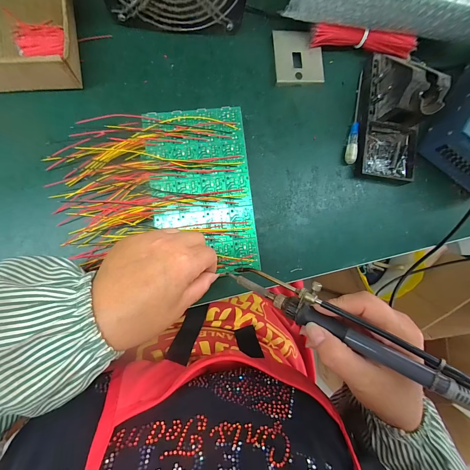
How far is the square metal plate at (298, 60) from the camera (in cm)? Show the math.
Opposite edges: (297, 31), (297, 84)
True size parallel to the image plane: about 6.7 cm
Size in pixels = 84 - 31 = 53 px
Focal length: about 260 px
Distance from the camera = focal length * true size / size in pixels = 260 * 6.7 / 53 = 32.9 cm
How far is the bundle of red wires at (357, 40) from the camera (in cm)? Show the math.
Opposite edges: (311, 34), (416, 47)
True size parallel to the image plane: about 13.4 cm
Size in pixels = sqrt((416 - 311)^2 + (47 - 34)^2) = 106 px
Distance from the camera = focal length * true size / size in pixels = 260 * 13.4 / 106 = 32.9 cm
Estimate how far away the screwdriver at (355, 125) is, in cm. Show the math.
Opposite edges: (363, 72), (345, 163)
True size parallel to the image plane: about 12.1 cm
Size in pixels = sqrt((363 - 345)^2 + (163 - 72)^2) = 93 px
Distance from the camera = focal length * true size / size in pixels = 260 * 12.1 / 93 = 33.8 cm
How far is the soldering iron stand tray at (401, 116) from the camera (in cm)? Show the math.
Opposite edges: (410, 58), (367, 177)
True size parallel to the image plane: about 15.3 cm
Size in pixels = sqrt((410 - 367)^2 + (177 - 58)^2) = 127 px
Distance from the camera = focal length * true size / size in pixels = 260 * 15.3 / 127 = 31.3 cm
